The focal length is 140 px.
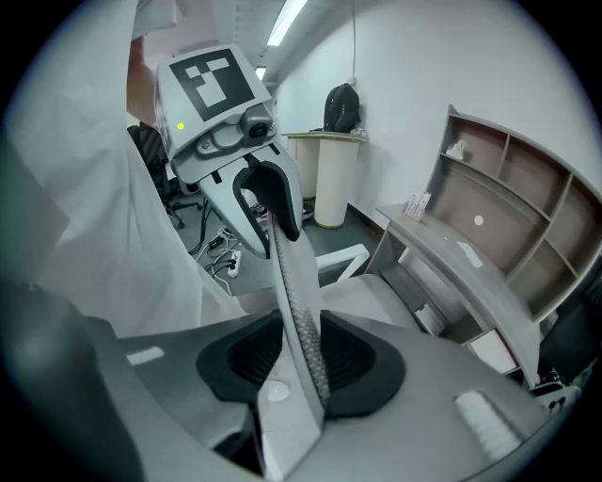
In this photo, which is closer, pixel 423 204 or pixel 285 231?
pixel 285 231

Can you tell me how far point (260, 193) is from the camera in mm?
182

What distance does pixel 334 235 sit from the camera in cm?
117.7

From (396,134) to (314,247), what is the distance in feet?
3.413

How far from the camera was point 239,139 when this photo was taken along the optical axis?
0.334ft

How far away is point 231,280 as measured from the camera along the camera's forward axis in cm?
80.5

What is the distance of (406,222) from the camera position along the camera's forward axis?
552 millimetres

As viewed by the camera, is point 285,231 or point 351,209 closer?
point 285,231

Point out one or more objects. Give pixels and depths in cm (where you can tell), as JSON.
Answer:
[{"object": "backrest", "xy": [293, 282], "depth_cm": 11.9}, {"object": "desk", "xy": [471, 253]}]

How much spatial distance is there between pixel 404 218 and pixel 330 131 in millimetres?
1083

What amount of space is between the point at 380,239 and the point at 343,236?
0.340m

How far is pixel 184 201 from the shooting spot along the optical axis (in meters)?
1.543

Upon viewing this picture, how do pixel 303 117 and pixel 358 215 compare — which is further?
pixel 303 117

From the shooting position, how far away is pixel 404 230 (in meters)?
0.519

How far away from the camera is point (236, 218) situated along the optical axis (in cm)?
12.0

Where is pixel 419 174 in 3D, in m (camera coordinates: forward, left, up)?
(0.712, -0.769, 0.424)

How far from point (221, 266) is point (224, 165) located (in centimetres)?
91.2

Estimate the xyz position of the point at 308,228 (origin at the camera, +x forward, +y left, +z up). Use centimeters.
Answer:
(123.3, -6.2, 10.4)
